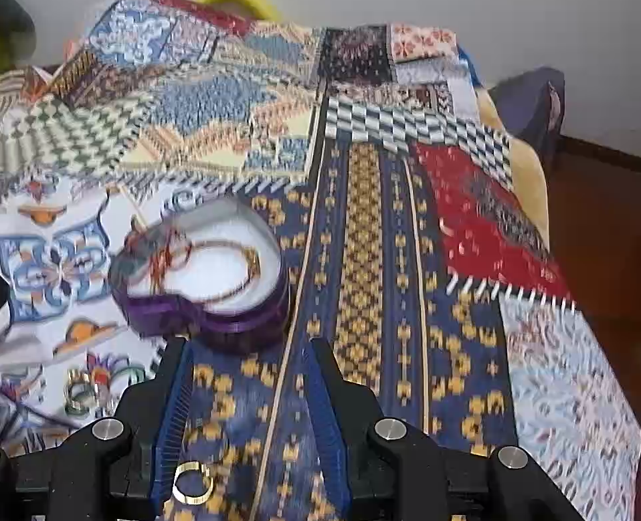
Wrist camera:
1. What's the length of the vector from the patchwork bedspread at (389,275) to the purple heart-shaped box at (208,324)?
0.113 m
2. What's the length of the vector from point (476,513) to point (248,85)?
0.433 m
3. What's the length of the vector from point (369,116) to point (431,382)?
0.294 m
4. What's the length of the vector from point (342,461) to point (92,171)?
0.347 m
5. Can you tell how far the purple heart-shaped box at (208,324) is from the camera?
0.194 m
6. What's the depth to the patchwork bedspread at (389,275)?
0.249 m
